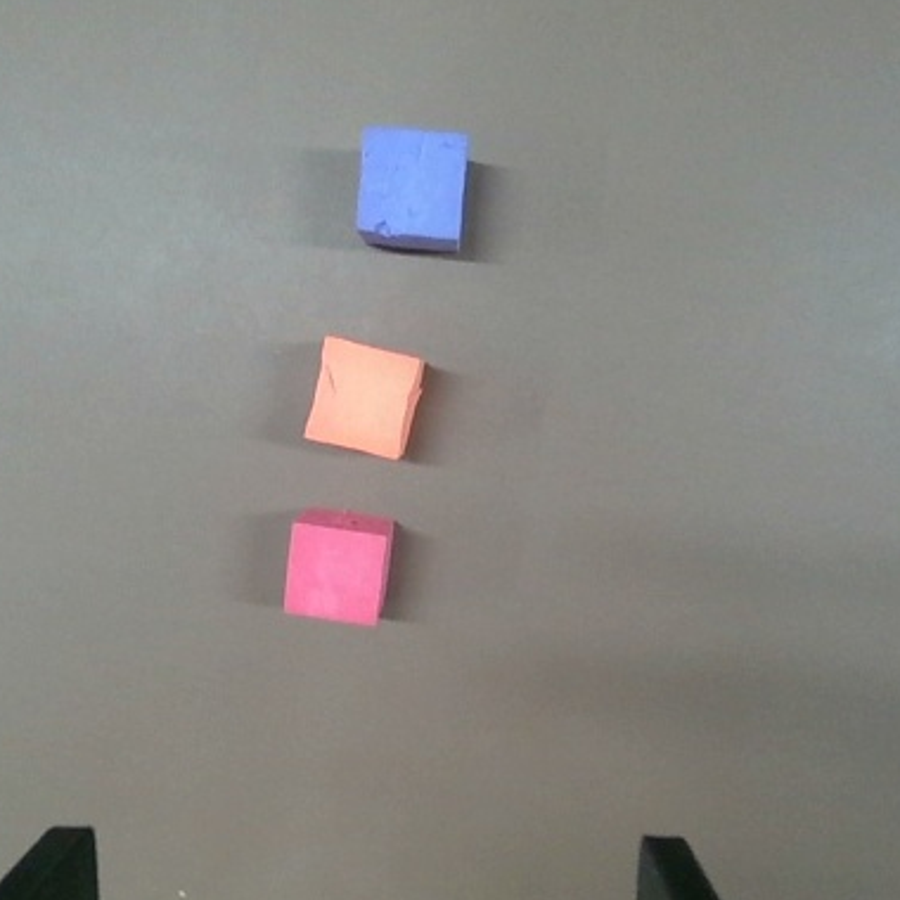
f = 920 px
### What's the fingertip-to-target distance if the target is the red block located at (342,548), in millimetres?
I estimate 415 mm.

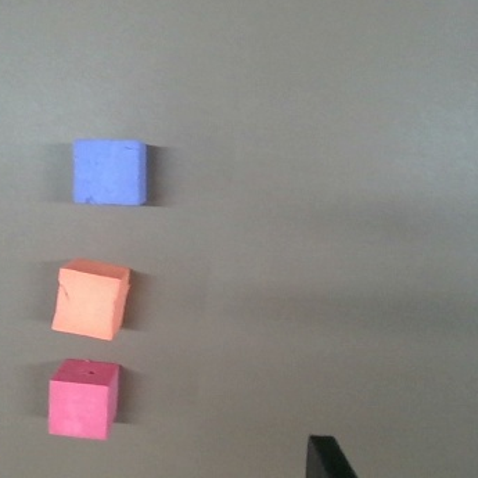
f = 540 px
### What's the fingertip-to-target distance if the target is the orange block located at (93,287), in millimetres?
I estimate 363 mm.

